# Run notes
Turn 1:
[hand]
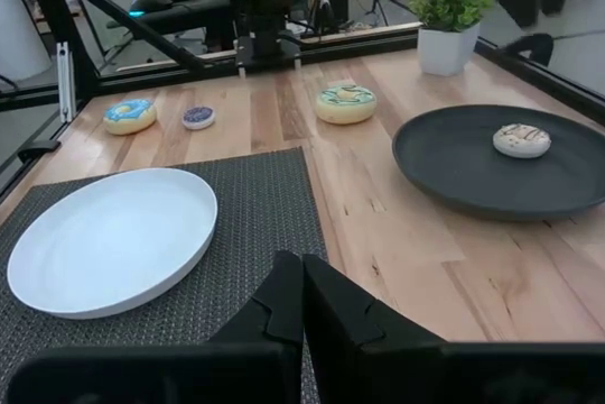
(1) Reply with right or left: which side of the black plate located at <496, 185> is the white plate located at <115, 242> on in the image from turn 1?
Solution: Left
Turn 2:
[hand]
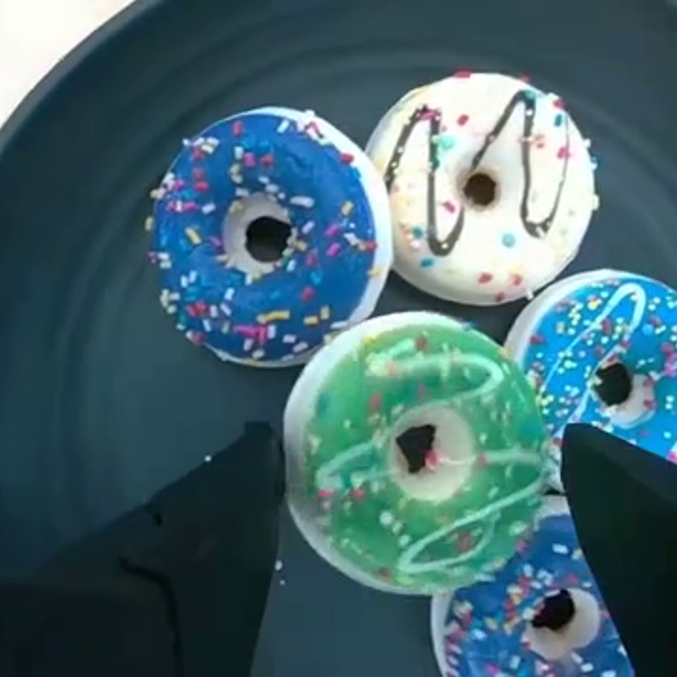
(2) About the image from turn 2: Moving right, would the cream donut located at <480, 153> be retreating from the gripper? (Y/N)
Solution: Y
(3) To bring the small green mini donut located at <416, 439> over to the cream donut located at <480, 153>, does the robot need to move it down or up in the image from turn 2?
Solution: Up
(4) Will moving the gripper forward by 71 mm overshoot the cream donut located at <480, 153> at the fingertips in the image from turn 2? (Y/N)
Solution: Y
